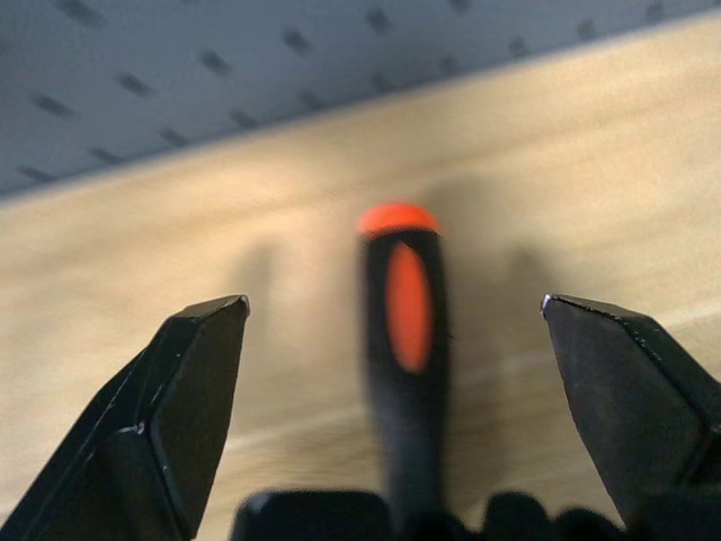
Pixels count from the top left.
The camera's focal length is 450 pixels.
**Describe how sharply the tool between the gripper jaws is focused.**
Blurry, out of focus

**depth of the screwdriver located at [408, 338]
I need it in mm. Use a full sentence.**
From the viewpoint of this photo, the screwdriver located at [408, 338] is 119 mm away.

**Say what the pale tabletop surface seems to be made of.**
Wood or wood-effect laminate

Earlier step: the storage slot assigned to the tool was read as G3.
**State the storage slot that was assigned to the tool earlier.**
The tool was assigned to storage slot G3.

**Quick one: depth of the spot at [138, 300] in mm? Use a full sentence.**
The picture puts the spot at [138, 300] at a depth of 150 mm.

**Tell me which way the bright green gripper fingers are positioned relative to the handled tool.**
The gripper fingers are black, not green, and they are on either side of the tool.

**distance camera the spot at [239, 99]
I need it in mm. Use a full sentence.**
Along the camera's viewing axis, the spot at [239, 99] is 174 mm out.

